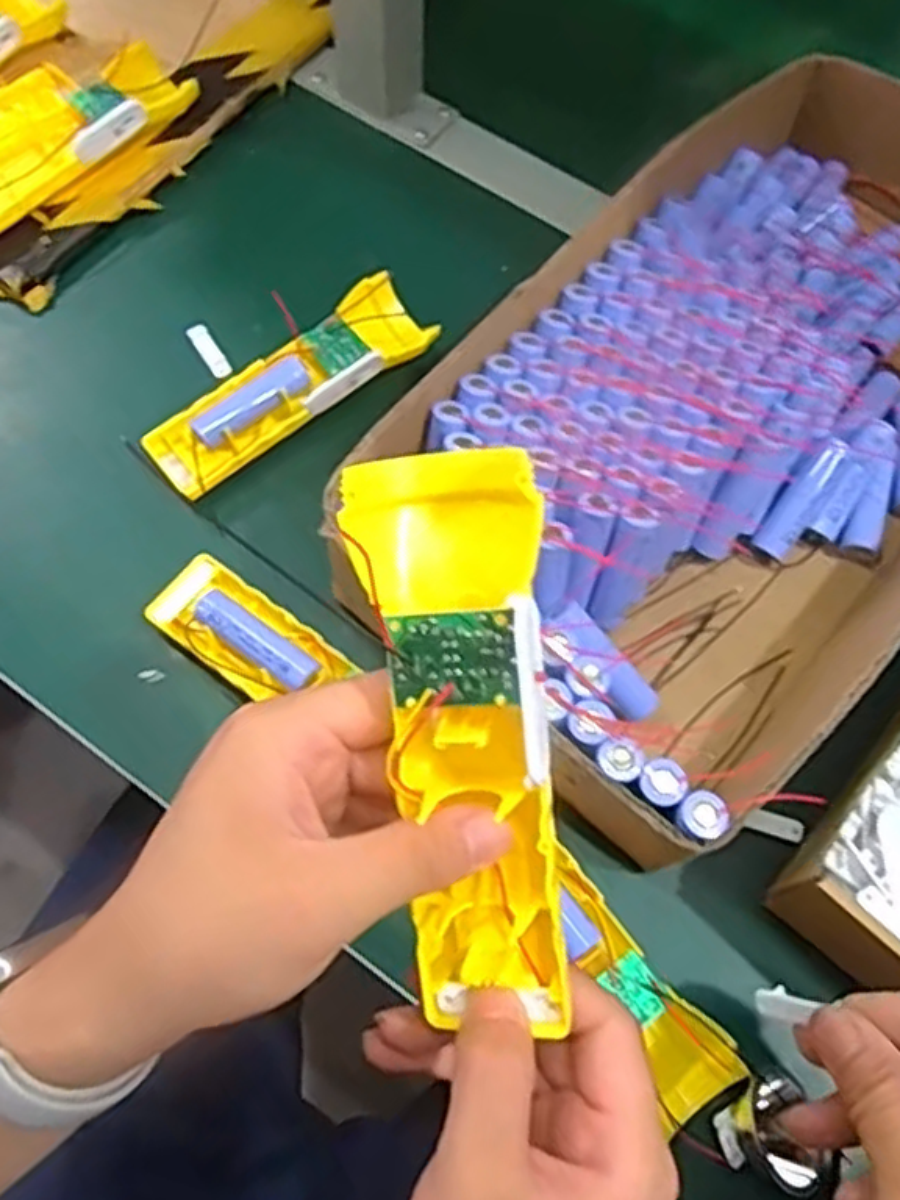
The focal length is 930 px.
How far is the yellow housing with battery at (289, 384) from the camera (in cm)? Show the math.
Edges: (163, 476), (403, 304)
Real size ≈ 15.6 cm
Size in pixels = √((403 − 163)² + (476 − 304)²) = 295 px
Depth = focal length × real size ÷ size in pixels = 930 × 15.6 ÷ 295 = 49.2 cm
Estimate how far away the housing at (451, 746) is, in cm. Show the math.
Edges: (424, 455), (454, 1030)
Real size ≈ 15.7 cm
Size in pixels = √((454 − 424)² + (1030 − 455)²) = 576 px
Depth = focal length × real size ÷ size in pixels = 930 × 15.7 ÷ 576 = 25.3 cm
